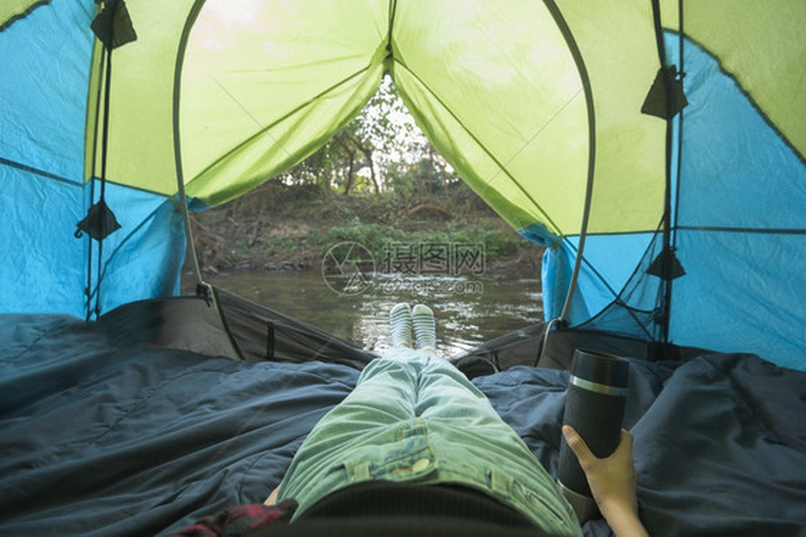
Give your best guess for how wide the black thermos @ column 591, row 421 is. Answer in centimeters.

7.1

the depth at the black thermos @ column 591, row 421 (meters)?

0.622

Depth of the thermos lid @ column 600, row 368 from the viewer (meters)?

0.616

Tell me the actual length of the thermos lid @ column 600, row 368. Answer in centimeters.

7.1

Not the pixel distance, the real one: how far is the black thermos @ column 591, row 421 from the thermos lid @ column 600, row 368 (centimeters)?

6.9

